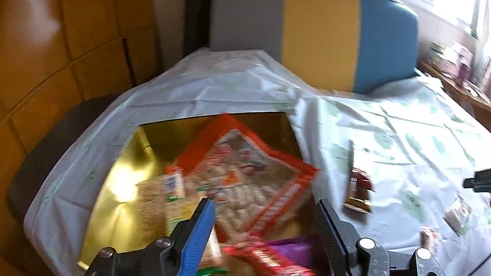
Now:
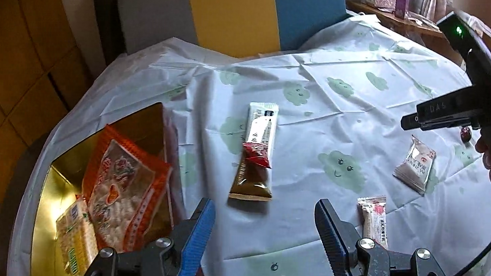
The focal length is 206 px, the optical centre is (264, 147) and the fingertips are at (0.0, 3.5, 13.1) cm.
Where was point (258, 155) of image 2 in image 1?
[367, 180]
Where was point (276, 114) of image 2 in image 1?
[371, 152]
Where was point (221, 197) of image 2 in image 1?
[336, 205]
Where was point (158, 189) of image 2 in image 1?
[303, 186]
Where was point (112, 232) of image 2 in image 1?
[230, 213]
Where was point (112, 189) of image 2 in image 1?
[232, 173]
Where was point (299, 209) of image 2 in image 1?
[386, 225]
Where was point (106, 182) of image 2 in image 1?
[222, 165]
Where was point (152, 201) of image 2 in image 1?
[296, 194]
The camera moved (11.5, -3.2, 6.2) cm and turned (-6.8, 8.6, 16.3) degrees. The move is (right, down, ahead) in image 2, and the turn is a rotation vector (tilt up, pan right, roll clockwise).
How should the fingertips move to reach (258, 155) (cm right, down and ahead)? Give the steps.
Same point in image 1: (367, 180)
Lens distortion: too large to triangulate
Depth by eye: about 22.2 cm
Right of the camera = (x - centre x) * depth / focal length = (258 - 264) * 22.2 / 206 = -0.6 cm
Down from the camera = (y - centre y) * depth / focal length = (155 - 147) * 22.2 / 206 = 0.9 cm
From the fingertips = (right, down, depth) - fingertips = (-0.6, 0.9, 22.2) - (0.0, 3.5, 13.1) = (-0.6, -2.6, 9.1) cm
Between the fingers? no
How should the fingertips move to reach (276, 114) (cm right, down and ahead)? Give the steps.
Same point in image 1: (371, 152)
Lens distortion: too large to triangulate
Depth by eye: about 30.7 cm
Right of the camera = (x - centre x) * depth / focal length = (276 - 264) * 30.7 / 206 = 1.8 cm
Down from the camera = (y - centre y) * depth / focal length = (114 - 147) * 30.7 / 206 = -4.9 cm
From the fingertips = (right, down, depth) - fingertips = (1.8, -4.9, 30.7) - (0.0, 3.5, 13.1) = (1.8, -8.4, 17.6) cm
Between the fingers? no
